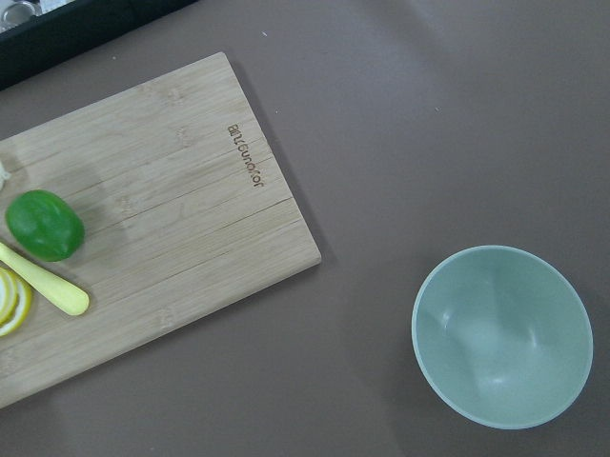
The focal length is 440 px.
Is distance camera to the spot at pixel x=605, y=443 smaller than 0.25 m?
No
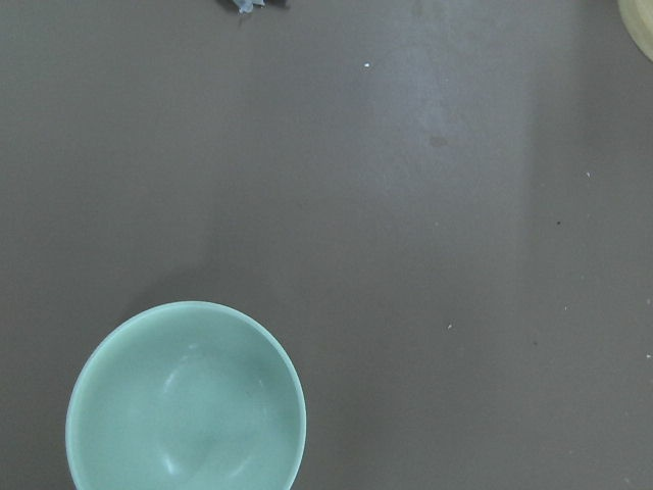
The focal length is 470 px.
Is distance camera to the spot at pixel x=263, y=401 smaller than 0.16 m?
No
